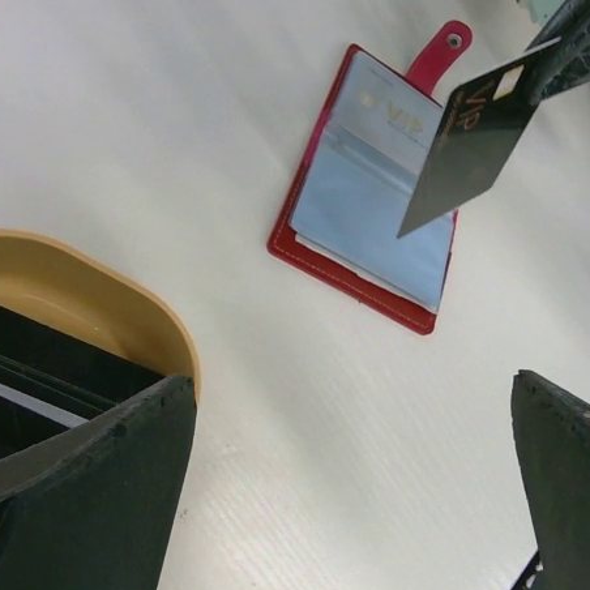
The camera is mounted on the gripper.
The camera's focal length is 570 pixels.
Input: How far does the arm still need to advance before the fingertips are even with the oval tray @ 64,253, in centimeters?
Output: 5.9 centimeters
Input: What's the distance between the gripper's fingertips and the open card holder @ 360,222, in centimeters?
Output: 16.8 centimeters
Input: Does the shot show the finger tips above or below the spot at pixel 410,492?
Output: Above
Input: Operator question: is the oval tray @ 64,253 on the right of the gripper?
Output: No
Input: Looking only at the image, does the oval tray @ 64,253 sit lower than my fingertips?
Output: No
